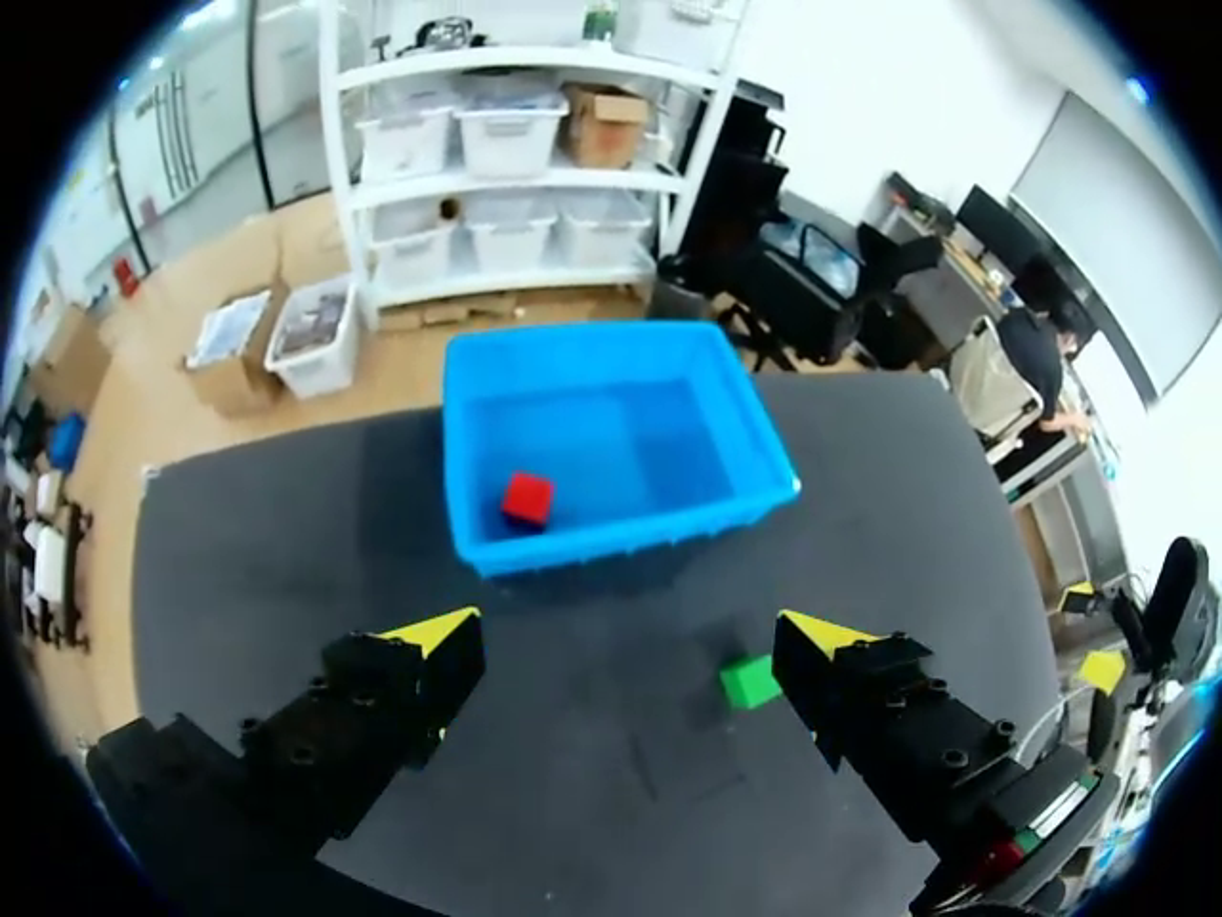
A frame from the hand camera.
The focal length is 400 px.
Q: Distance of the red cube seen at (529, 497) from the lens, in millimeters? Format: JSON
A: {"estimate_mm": 265}
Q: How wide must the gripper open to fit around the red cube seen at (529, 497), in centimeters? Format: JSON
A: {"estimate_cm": 3.1}
